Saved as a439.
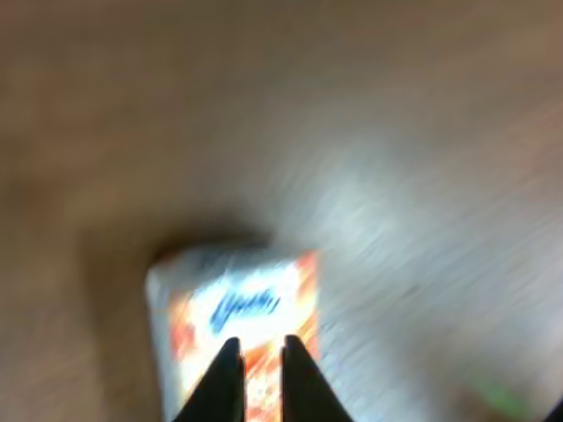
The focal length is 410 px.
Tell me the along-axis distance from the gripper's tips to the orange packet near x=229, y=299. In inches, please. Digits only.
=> 1.0
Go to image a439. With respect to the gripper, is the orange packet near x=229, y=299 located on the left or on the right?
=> left
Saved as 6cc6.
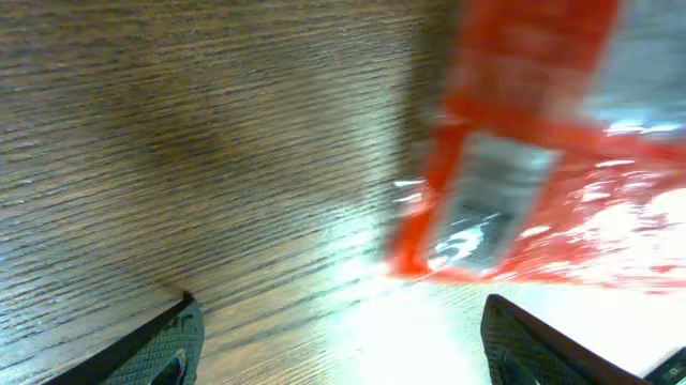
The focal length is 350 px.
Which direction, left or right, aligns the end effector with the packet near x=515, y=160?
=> right
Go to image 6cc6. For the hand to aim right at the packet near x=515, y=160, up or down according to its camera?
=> up
